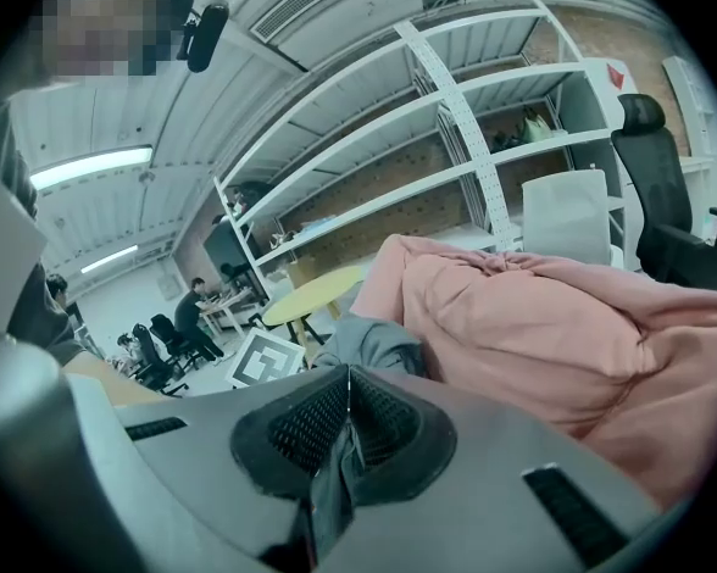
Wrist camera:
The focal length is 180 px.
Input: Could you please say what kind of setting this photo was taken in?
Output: It is an indoor workspace with shelves, desks and ceiling lights.
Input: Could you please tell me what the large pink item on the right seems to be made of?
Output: Soft fabric
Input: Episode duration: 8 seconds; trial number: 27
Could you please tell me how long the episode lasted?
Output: 8 seconds
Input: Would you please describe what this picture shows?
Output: A wide-angle view past a gripper holding grey material shows a pink garment or cloth, a round yellow table, white shelving, chairs and people in the background.
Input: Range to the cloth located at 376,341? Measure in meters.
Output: 0.24
